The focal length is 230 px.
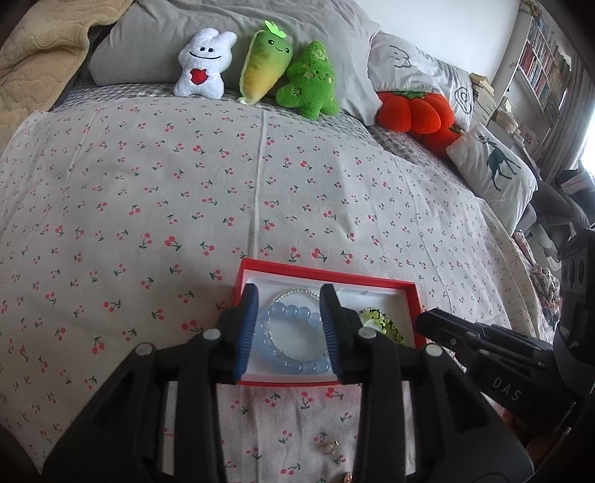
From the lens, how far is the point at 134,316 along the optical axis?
15.4cm

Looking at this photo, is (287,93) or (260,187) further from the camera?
(287,93)

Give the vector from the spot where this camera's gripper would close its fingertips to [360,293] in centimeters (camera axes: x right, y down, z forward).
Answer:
(6.8, 2.1, 7.3)

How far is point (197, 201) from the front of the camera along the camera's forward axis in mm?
253

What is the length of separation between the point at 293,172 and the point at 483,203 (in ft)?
1.99

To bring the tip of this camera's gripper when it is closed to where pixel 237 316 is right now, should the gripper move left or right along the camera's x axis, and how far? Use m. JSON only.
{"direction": "left", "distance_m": 0.021}

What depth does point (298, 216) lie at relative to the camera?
28.6 cm

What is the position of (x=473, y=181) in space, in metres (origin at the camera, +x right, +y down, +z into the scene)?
(0.644, -0.185, 0.586)

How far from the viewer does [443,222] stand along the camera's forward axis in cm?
39.9

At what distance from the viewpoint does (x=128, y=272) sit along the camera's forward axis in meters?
0.18

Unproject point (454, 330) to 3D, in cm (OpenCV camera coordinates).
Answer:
(11.0, 6.4, 11.1)

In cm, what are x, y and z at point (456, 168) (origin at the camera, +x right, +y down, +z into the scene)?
(61.5, -24.0, 64.1)

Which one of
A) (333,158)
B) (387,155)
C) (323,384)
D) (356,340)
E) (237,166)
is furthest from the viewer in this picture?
(387,155)

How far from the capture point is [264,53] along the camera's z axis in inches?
14.75

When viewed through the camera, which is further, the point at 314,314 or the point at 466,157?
the point at 466,157

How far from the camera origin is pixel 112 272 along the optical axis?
0.17 meters

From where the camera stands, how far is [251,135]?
31.8 cm

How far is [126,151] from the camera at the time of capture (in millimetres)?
244

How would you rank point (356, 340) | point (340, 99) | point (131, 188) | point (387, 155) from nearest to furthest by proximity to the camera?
point (356, 340)
point (131, 188)
point (387, 155)
point (340, 99)

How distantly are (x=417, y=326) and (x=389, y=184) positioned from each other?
0.971ft

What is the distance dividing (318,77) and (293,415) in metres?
0.58

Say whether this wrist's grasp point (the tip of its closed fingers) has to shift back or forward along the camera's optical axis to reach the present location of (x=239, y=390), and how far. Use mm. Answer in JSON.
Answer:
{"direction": "forward", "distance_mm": 22}

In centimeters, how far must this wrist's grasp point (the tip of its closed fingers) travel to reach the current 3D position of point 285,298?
5.0

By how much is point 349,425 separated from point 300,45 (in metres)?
0.69

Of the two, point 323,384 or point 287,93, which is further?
point 287,93

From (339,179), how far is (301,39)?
40.5cm

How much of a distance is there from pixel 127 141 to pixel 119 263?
18.8 centimetres
